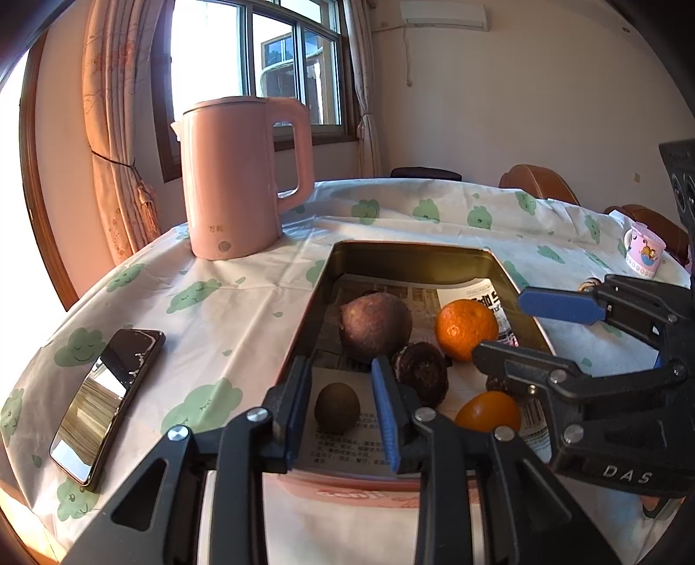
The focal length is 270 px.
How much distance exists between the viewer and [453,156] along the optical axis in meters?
2.06

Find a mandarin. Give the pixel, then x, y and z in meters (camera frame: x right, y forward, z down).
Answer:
(466, 328), at (0.080, 0.155, 0.020)

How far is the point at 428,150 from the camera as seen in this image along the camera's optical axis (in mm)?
2137

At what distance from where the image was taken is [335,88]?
1.75 metres

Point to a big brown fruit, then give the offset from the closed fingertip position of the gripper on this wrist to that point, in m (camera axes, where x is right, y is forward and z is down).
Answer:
(376, 324), offset (0.021, 0.020, -0.019)

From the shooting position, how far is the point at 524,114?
150.7 centimetres

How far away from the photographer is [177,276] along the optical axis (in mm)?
300

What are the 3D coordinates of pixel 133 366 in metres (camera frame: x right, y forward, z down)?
(-0.170, 0.164, 0.057)

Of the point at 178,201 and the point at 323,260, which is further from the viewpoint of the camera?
the point at 178,201

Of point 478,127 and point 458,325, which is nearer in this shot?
point 458,325

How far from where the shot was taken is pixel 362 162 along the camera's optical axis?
85.26 inches

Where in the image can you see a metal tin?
(413,261)

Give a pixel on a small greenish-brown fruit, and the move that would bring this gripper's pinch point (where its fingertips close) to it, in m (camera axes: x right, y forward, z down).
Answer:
[337,407], offset (-0.001, -0.003, 0.022)

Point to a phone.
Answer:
(109, 400)

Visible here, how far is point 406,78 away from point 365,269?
2.61 m

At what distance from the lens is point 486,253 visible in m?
0.22

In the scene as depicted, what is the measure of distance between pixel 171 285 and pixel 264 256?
0.417 feet

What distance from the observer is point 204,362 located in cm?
18.1

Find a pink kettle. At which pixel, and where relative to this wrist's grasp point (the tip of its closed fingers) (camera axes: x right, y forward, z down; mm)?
(235, 183), offset (-130, 160, -177)

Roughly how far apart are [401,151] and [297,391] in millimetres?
2666

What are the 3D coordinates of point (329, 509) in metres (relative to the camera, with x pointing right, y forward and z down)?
(-0.005, 0.099, 0.103)

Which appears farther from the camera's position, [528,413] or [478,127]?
[478,127]

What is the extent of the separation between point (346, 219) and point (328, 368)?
26.7 centimetres
